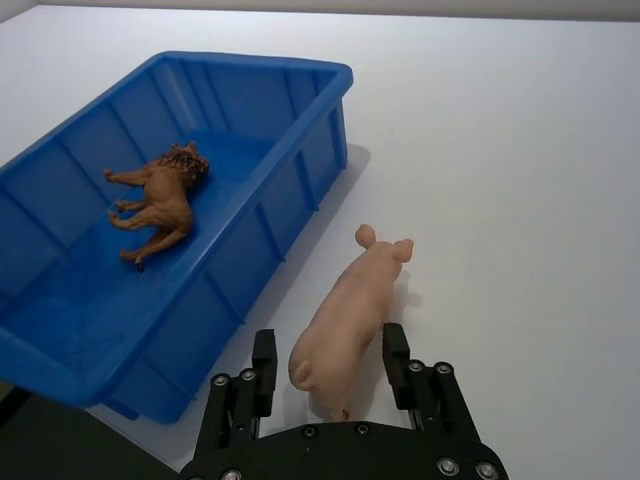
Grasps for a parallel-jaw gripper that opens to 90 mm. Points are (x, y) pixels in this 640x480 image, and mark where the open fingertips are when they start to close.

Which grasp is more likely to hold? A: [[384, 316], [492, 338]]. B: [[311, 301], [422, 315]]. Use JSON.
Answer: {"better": "B", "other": "finger_hits_object"}

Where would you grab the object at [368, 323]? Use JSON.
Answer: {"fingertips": [[314, 306], [410, 335]]}

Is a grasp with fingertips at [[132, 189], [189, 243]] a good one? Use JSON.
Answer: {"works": false, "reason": "blocked"}

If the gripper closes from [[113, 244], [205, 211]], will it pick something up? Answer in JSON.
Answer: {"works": true}

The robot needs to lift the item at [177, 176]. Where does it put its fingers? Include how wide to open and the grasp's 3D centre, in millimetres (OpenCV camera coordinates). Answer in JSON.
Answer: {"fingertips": [[113, 241], [210, 190]], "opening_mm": 77, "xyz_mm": [-114, -19, 288]}

